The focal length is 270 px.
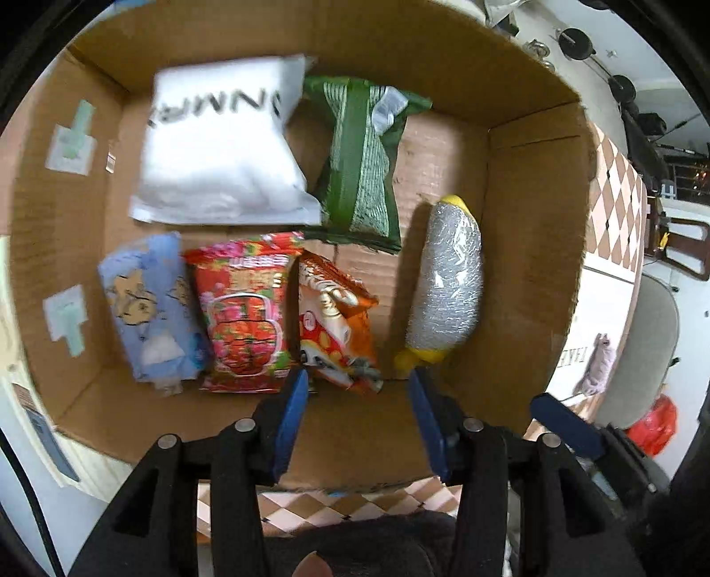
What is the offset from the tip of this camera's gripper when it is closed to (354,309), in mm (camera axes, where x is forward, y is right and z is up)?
(20, -2, 30)

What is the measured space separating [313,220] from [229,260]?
58mm

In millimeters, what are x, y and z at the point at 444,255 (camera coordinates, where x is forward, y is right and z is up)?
(175, 58, 30)

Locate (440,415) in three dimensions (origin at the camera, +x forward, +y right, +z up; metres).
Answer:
(0.084, 0.028, -0.039)

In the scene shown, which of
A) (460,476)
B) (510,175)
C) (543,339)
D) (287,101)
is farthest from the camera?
(510,175)

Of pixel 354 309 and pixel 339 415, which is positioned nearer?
pixel 354 309

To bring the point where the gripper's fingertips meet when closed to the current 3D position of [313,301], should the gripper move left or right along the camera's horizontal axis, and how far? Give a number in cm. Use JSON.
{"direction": "left", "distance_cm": 2.5}

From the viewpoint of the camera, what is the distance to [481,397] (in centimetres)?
19.7

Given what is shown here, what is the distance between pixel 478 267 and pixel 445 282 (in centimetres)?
3.0

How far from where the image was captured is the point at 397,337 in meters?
0.22

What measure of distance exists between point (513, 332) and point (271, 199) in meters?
0.18

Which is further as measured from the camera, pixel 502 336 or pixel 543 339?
pixel 502 336

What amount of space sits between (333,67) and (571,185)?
0.17 m

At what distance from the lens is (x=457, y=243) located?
17.2cm

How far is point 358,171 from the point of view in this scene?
0.14 meters

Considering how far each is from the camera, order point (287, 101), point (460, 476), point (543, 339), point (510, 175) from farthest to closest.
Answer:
point (510, 175)
point (543, 339)
point (287, 101)
point (460, 476)

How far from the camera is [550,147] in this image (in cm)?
12.9

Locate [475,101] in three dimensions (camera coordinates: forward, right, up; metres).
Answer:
(0.146, 0.086, 0.145)

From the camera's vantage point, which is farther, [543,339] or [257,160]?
[543,339]

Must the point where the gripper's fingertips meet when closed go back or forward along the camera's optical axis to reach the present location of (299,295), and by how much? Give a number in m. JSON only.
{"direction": "forward", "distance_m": 0.032}

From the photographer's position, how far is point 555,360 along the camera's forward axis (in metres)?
0.14

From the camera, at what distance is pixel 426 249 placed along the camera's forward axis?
0.596ft

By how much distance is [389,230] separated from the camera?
175mm

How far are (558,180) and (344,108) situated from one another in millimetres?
141

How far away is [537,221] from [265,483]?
205 millimetres

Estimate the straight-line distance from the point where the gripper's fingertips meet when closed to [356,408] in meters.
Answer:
0.07

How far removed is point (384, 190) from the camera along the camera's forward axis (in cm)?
16.1
